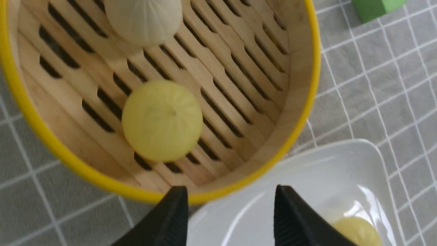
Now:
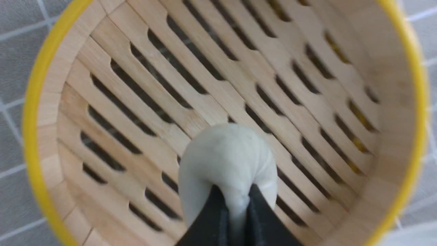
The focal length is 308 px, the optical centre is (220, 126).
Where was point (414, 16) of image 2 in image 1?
out of view
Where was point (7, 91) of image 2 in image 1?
out of view
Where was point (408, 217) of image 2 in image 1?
[324, 142]
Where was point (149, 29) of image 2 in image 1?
out of view
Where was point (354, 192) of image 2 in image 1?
[279, 107]
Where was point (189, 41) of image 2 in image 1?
out of view
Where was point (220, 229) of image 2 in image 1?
on the gripper
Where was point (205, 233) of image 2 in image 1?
on the gripper
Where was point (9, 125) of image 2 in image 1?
out of view
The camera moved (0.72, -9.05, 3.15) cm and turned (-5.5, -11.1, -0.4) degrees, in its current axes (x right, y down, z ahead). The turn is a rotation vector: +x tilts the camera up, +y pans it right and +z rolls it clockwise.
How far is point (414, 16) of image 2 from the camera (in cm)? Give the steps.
Same point in image 1: out of view, so can't triangulate
Depth by eye ≈ 26.0 cm
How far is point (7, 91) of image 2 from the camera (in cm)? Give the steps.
Same point in image 1: out of view, so can't triangulate
Depth by eye ≈ 20.3 cm
